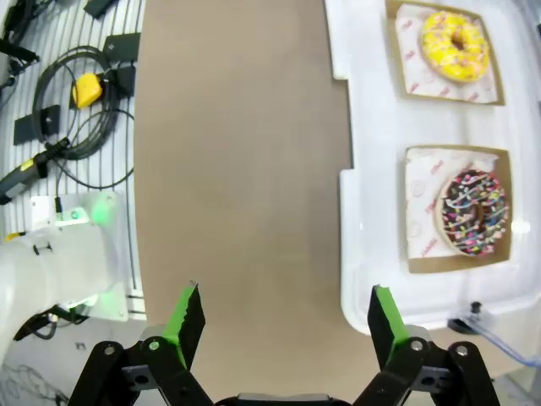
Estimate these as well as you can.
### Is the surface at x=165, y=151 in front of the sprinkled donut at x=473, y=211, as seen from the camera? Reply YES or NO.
NO

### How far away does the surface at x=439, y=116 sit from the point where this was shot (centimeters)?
Maybe 30.8 centimeters.

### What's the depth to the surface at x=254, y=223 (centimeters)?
About 33.7 centimeters.

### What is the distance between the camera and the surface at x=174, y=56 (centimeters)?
Roughly 33.5 centimeters from the viewpoint.

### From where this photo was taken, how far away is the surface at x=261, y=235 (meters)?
The camera is 0.337 meters from the surface at x=261, y=235.

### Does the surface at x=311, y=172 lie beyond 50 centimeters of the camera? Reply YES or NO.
NO

